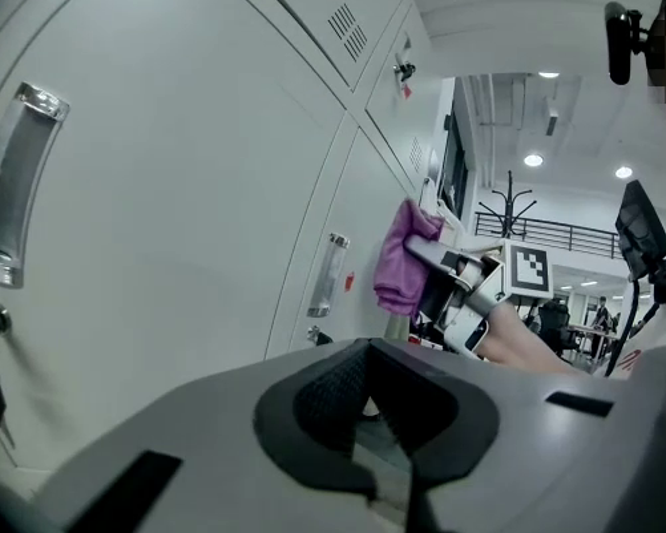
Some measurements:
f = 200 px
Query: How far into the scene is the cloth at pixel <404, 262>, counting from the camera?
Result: Around 0.256 metres.
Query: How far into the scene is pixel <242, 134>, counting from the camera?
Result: Around 0.135 metres.
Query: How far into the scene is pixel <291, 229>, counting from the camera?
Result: Around 0.198 metres.
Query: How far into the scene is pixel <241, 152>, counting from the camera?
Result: Around 0.139 metres.
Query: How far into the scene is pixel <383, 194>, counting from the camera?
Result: Around 0.315 metres.
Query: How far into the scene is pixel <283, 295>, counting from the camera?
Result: Around 0.211 metres.
